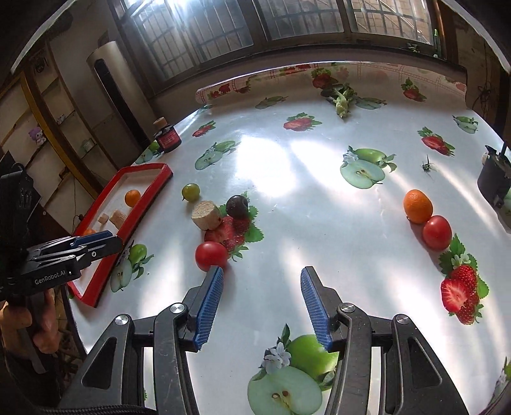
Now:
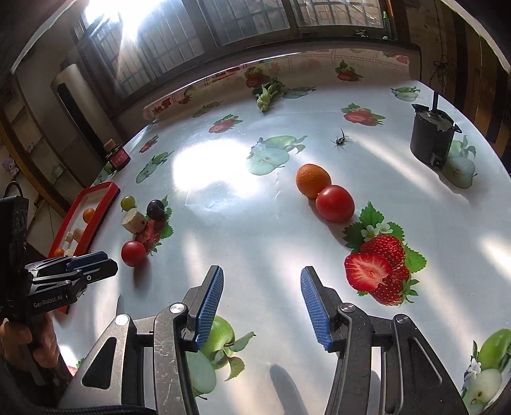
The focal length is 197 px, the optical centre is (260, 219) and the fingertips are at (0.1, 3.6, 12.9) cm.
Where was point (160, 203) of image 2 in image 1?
[244, 200]
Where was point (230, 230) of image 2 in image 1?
[339, 245]
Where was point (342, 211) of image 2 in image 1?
[444, 240]
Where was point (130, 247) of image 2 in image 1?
[207, 249]
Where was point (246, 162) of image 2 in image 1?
[341, 171]
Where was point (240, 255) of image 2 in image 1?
[354, 273]
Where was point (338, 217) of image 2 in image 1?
[439, 246]
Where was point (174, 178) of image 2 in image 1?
[249, 172]
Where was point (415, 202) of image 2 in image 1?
[483, 238]
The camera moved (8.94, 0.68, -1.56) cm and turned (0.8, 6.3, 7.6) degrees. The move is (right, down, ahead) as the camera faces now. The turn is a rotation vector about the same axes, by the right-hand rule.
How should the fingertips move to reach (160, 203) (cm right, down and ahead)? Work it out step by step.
Same point in image 1: (244, 200)
Lens distortion: too large to triangulate
Depth: about 24.1 cm
Right of the camera: about -13.6 cm
Down from the camera: about -2.2 cm
Offset = (right, down, depth) - fingertips = (-13.6, -2.2, 24.1) - (0.1, 3.6, 12.9) = (-13.7, -5.8, 11.2) cm
Between the fingers? no
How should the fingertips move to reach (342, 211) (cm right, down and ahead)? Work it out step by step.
Same point in image 1: (444, 240)
Lens distortion: too large to triangulate
Depth: about 15.4 cm
Right of the camera: about 6.8 cm
Down from the camera: about -0.7 cm
Offset = (right, down, depth) - fingertips = (6.8, -0.7, 15.4) - (0.1, 3.6, 12.9) = (6.7, -4.3, 2.5) cm
Between the fingers? no
